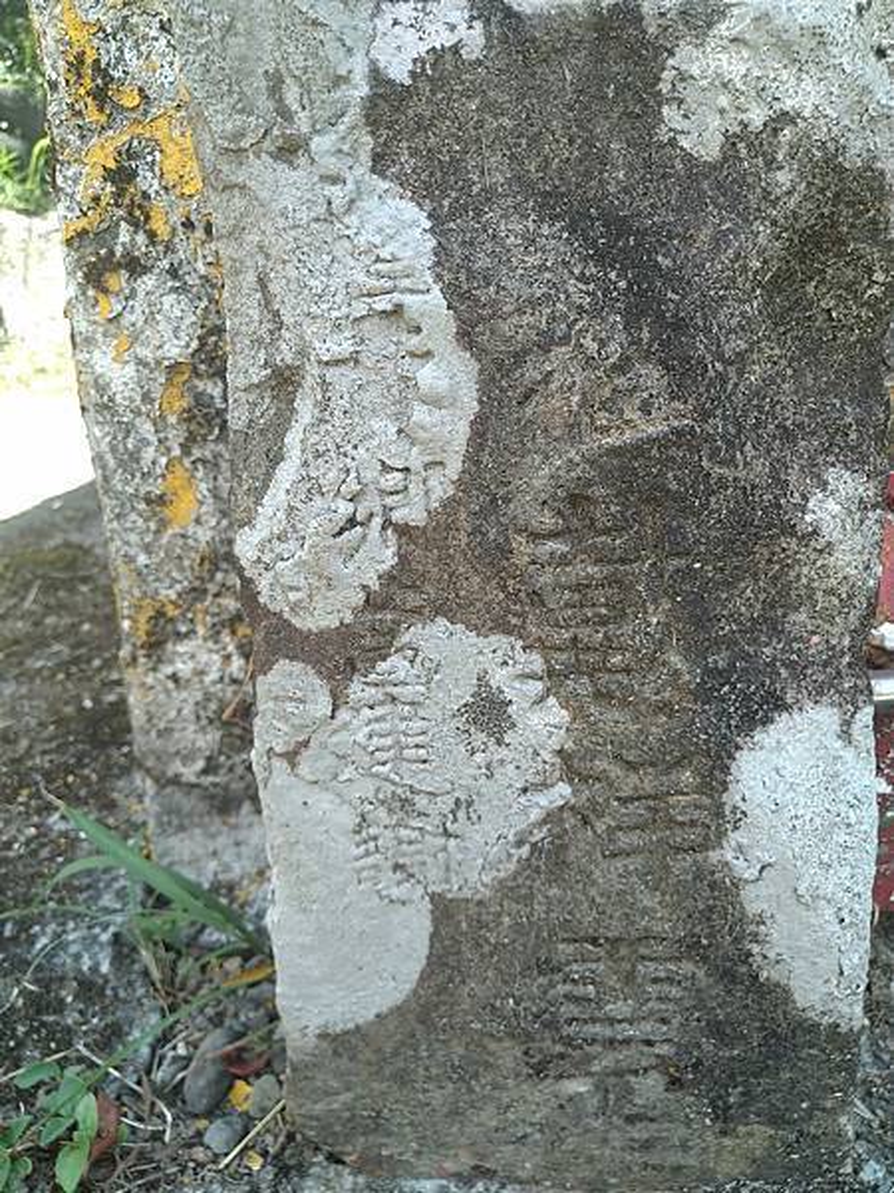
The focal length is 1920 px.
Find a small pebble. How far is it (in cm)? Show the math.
Position in the image: (209, 1072)
Edge pixels: (195, 1112), (231, 1024)
Size in pixels = √((231 − 195)² + (1112 − 1024)²) = 95 px
True size ≈ 4.7 cm
Distance from the camera = focal length × true size ÷ size in pixels = 1920 × 4.7 ÷ 95 = 95.0 cm
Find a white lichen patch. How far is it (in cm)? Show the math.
Position in the image: (396, 808)
Edge pixels: (289, 1022), (487, 637)
Size in pixels = √((487 − 289)² + (1022 − 637)²) = 433 px
True size ≈ 19.2 cm
Distance from the camera = focal length × true size ÷ size in pixels = 1920 × 19.2 ÷ 433 = 85.1 cm
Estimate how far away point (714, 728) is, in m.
0.82
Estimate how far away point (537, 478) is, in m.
0.80
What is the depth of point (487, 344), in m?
0.79
